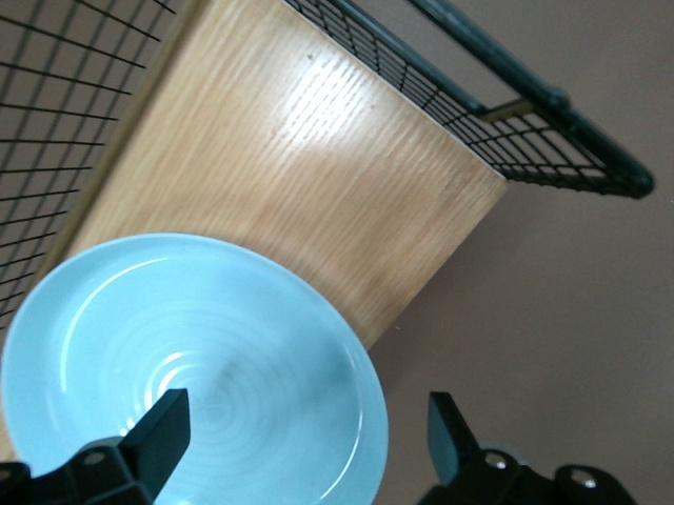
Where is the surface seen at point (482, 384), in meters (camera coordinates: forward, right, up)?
(0.363, 0.128, -0.117)

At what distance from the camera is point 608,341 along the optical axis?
343 millimetres

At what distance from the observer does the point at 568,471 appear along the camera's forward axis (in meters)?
0.099

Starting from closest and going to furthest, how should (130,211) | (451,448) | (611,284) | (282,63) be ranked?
(451,448) < (282,63) < (130,211) < (611,284)

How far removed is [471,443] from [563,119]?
0.088 meters

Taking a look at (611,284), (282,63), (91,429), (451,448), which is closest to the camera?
(451,448)

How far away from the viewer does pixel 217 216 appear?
0.607ft

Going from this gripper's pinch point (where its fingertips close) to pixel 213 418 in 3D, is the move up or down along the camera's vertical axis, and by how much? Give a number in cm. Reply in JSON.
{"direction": "down", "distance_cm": 2.5}

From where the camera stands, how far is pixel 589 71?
29.8 centimetres

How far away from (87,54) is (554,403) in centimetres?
49.2

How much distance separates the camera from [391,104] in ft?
0.552

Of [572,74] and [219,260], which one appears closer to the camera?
[219,260]

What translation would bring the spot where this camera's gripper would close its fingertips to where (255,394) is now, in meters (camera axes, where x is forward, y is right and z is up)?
(0.040, -0.031, -0.010)

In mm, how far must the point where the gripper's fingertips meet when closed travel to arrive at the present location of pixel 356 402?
39

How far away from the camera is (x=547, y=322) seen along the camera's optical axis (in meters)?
0.345

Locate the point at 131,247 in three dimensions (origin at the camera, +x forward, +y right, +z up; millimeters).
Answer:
(177, -91, 3)

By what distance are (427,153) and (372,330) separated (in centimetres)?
8.5

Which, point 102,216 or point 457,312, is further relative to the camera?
point 457,312

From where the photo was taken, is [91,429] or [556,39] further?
[556,39]

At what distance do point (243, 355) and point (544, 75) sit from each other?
290mm

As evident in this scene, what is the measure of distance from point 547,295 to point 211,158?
0.954ft

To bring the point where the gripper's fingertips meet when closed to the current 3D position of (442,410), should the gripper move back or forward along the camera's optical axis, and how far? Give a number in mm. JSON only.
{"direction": "back", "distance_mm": 33}

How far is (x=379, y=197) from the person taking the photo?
0.177 meters

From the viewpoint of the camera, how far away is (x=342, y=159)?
175 millimetres

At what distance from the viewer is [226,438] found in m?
0.211

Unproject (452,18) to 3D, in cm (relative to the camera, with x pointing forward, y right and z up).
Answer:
(7.8, 2.2, 4.6)

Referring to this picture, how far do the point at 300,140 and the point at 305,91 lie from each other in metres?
0.020
